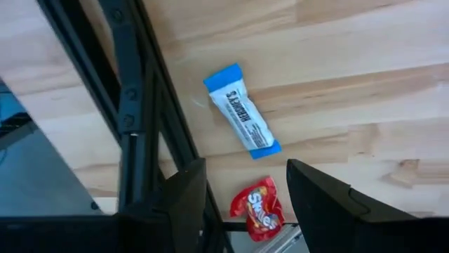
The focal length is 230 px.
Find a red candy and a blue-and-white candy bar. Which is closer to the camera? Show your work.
Red candy: at (258, 209), depth ≈ 25.8 cm
Blue-and-white candy bar: at (242, 121), depth ≈ 20.3 cm
Depths: 20.3 < 25.8
Closer to the camera: blue-and-white candy bar
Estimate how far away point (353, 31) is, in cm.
16.2
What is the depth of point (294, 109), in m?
0.204
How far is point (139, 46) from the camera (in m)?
0.170
